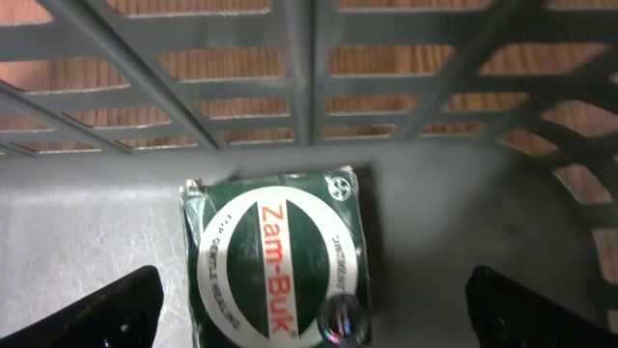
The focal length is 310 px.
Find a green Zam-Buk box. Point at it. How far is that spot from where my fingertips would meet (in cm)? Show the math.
Where the fingertips would meet: pixel (308, 285), depth: about 9.5 cm
Green Zam-Buk box: pixel (273, 231), depth: about 10.5 cm
Forward = object depth - fingertip depth = 10.5 - 9.5 = 1.0 cm
Right of the fingertips: about -1.2 cm
Down from the fingertips: about -1.5 cm
Distance = sqrt(forward^2 + right^2 + down^2) = sqrt(1.0^2 + (-1.2)^2 + (-1.5)^2) = 2.2 cm
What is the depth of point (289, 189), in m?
0.106
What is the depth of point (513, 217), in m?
0.130
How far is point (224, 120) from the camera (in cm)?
9.6
